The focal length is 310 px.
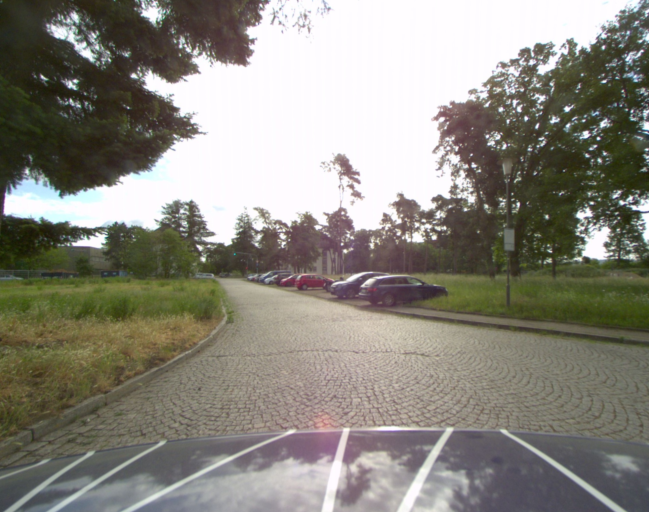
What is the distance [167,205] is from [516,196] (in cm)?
7907

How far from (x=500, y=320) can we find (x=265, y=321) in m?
7.93

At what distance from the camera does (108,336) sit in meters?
7.20

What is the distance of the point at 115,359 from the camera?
5.34 metres

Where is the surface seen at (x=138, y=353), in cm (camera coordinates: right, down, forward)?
(-336, 179, 575)

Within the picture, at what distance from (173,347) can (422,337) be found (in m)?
5.69

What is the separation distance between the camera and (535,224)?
34920mm

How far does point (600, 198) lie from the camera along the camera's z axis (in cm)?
1615

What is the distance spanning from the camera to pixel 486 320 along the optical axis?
969cm

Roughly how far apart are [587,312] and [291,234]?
65.0m

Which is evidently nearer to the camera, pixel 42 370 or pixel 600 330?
pixel 42 370

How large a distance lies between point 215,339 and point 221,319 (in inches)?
105

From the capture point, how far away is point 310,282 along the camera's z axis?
92.7 ft

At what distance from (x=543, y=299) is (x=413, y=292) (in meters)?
5.34

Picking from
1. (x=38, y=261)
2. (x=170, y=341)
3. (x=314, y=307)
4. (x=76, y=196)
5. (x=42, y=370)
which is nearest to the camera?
(x=42, y=370)

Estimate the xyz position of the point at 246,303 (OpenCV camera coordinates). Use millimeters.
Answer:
(-4189, 2641, 17041)

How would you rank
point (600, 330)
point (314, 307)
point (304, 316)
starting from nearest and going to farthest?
point (600, 330)
point (304, 316)
point (314, 307)

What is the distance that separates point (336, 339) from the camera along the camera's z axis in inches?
293

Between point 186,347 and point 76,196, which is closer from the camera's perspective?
point 76,196

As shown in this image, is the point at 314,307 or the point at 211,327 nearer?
the point at 211,327

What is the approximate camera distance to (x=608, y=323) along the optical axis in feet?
25.4

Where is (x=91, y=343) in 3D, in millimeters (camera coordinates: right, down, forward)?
(-4443, 1706, 6157)

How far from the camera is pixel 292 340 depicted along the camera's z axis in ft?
24.7
